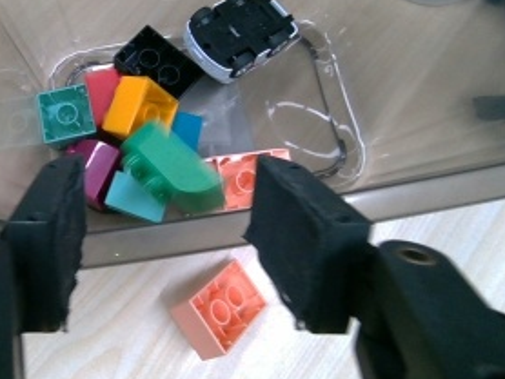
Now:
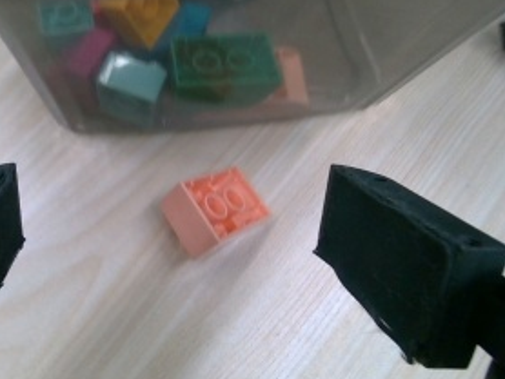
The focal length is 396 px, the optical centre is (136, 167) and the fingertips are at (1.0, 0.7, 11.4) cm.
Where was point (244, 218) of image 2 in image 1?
[244, 314]
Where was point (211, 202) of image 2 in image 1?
[216, 308]
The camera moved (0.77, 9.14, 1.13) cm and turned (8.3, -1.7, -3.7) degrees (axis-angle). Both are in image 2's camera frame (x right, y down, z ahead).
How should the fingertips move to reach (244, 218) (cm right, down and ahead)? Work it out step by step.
Match in image 1: (244, 314)
Lens distortion: small
Corrected for the turn = (244, 314) rotated by (-8.3, 1.7, 3.7) degrees = (252, 393)
Shift in y = 393 − 218 = 175 px
Pixels from centre = 393 − 167 = 226 px
Depth = (focal length × move down − pixels from centre × move ahead) / shift = (396 × 9.14 − 226 × 1.13) / 175 = (3619.44 − 255.38) / 175 = 3364.06 / 175 = 19.2 cm
Right of the camera = (x − centre x) × depth / focal length = (244 − 136) × 19.2 / 396 = 5.2 cm
Down from the camera = (y − centre y) × depth / focal length = (218 − 167) × 19.2 / 396 = 2.5 cm
Offset = (right, down, depth) − fingertips = (5.2, 2.5, 19.2) − (1.0, 0.7, 11.4) = (4.2, 1.8, 7.8) cm
Between the fingers? no
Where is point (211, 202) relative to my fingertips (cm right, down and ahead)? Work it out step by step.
Match in image 1: (216, 308)
Lens distortion: small
Corrected for the turn = (216, 308) rotated by (-8.3, 1.7, 3.7) degrees = (222, 384)
Shift in y = 384 − 202 = 182 px
Pixels from centre = 384 − 167 = 217 px
Depth = (focal length × move down − pixels from centre × move ahead) / shift = (396 × 9.14 − 217 × 1.13) / 182 = (3619.44 − 245.21) / 182 = 3374.23 / 182 = 18.5 cm
Right of the camera = (x − centre x) × depth / focal length = (211 − 136) × 18.5 / 396 = 3.5 cm
Down from the camera = (y − centre y) × depth / focal length = (202 − 167) × 18.5 / 396 = 1.6 cm
Offset = (right, down, depth) − fingertips = (3.5, 1.6, 18.5) − (1.0, 0.7, 11.4) = (2.5, 0.9, 7.1) cm
Between the fingers? no
